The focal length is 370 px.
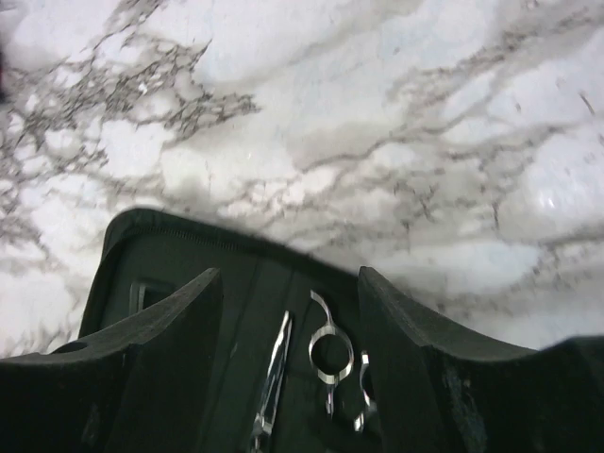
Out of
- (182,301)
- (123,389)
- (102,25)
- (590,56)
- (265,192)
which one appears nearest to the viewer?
(123,389)

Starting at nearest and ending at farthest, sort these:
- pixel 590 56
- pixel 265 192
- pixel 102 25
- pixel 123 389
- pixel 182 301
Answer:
pixel 123 389 → pixel 182 301 → pixel 590 56 → pixel 265 192 → pixel 102 25

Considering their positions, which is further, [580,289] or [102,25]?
[102,25]

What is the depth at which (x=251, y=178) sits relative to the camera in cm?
21.7

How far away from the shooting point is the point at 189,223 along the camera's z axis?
20.2 cm

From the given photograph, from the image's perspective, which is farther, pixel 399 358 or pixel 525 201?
pixel 525 201

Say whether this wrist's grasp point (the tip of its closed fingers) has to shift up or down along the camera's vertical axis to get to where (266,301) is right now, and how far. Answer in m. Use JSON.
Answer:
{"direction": "down", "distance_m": 0.021}

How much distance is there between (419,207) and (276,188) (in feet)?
0.260

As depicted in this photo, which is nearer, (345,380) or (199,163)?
(345,380)

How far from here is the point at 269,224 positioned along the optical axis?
0.699 feet

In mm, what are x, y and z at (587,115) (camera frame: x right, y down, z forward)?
(123, -49, 159)

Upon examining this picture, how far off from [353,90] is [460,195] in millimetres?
78

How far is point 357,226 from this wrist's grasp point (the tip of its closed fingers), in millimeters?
61

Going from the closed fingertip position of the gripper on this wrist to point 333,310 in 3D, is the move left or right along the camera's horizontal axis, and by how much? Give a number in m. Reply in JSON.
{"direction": "right", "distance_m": 0.021}

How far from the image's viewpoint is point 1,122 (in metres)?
0.299

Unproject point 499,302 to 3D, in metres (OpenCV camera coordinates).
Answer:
(0.091, 0.034, 0.171)

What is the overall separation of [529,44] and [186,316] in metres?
0.185

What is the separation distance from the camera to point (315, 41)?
0.666 ft

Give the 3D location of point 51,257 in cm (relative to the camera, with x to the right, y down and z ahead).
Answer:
(-19.2, 2.2, 27.8)

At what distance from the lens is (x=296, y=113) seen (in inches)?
8.16

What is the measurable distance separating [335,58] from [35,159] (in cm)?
24.5

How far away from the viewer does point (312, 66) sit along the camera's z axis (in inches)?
8.02

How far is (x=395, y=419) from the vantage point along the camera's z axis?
88 millimetres

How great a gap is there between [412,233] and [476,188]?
0.119ft

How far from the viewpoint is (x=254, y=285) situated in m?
0.206

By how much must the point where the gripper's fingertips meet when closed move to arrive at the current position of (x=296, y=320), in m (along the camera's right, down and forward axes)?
(0.002, 0.030, 0.050)

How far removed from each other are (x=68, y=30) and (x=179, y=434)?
11.94 inches
